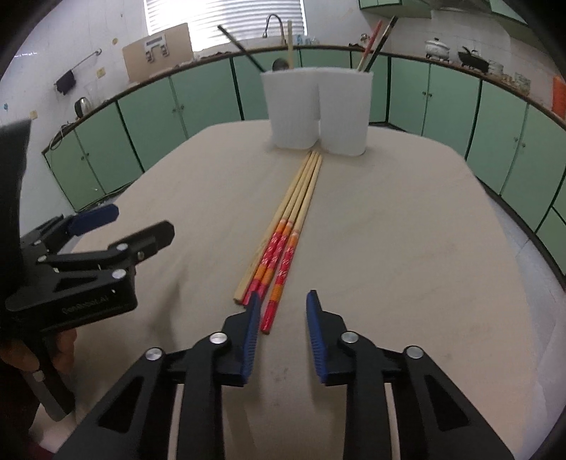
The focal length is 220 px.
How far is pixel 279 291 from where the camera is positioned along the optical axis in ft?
0.475

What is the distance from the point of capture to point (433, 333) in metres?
0.109

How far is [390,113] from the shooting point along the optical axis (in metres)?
1.659

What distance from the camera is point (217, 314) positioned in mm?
140

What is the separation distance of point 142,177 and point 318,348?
1.334ft

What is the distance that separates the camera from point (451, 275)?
0.134 m

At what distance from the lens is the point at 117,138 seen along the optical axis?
1151 mm

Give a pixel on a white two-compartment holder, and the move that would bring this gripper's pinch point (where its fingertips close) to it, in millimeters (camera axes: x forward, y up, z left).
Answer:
(317, 111), offset (129, 214, -46)

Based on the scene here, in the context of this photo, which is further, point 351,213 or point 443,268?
point 351,213

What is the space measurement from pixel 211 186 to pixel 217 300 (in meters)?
0.165

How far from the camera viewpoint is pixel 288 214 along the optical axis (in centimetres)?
19.9

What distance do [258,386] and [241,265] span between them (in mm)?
93

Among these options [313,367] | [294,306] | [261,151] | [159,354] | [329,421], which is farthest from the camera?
[261,151]

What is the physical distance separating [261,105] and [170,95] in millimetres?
682

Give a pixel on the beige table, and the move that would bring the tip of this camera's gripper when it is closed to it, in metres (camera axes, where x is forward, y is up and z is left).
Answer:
(406,247), offset (0.031, 0.030, -0.102)

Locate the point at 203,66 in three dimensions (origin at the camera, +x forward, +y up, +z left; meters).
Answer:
(1.049, 1.185, 0.536)

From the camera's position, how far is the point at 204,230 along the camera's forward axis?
0.202m

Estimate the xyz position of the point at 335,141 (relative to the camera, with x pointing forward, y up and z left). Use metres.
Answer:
(0.274, 0.137, -0.073)

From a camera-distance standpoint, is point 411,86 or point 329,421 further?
point 411,86
